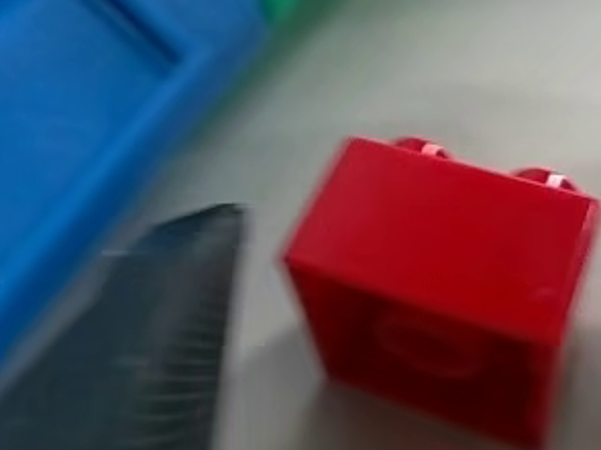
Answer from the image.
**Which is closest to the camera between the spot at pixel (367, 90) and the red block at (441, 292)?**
The red block at (441, 292)

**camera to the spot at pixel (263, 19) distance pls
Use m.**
0.115 meters

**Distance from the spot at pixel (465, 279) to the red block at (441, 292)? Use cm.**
0.3 centimeters

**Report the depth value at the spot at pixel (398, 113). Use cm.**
14.0 centimeters

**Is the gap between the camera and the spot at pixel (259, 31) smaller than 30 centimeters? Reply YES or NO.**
YES

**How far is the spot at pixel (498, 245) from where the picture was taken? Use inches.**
3.7 inches

